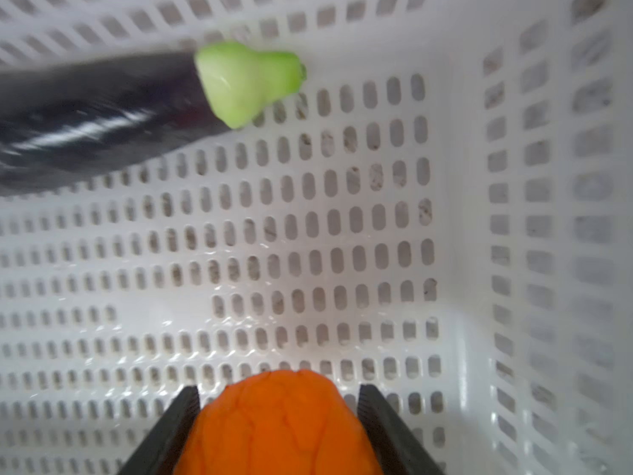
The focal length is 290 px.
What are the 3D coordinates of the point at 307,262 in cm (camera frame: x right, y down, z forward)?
(-0.5, 1.1, 13.5)

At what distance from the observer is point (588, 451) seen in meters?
0.096

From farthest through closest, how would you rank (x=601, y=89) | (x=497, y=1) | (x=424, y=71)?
(x=424, y=71) > (x=497, y=1) > (x=601, y=89)

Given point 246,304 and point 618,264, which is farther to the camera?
point 246,304

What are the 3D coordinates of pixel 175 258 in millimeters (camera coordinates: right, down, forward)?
(-71, 10, 135)

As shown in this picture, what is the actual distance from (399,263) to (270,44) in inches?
4.00

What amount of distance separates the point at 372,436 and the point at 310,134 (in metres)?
0.106

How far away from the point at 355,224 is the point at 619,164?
0.257 ft

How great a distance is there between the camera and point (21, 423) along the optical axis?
14.7 centimetres

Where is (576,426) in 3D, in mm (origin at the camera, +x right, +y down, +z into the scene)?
(78, 54, 99)

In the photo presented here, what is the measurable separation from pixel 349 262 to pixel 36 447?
208 millimetres

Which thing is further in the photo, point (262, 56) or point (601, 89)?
point (262, 56)

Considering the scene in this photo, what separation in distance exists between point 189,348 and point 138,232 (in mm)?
62

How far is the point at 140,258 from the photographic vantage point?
0.136m

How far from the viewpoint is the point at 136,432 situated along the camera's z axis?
146 mm

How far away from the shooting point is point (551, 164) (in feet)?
0.303

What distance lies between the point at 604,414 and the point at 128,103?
0.556 feet

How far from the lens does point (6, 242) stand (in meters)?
0.136

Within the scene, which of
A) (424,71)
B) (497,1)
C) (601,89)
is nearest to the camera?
(601,89)

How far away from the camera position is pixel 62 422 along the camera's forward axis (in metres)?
0.146

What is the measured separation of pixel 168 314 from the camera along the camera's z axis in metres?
0.139

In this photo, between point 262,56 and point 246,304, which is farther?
point 246,304

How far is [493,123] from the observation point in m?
0.109
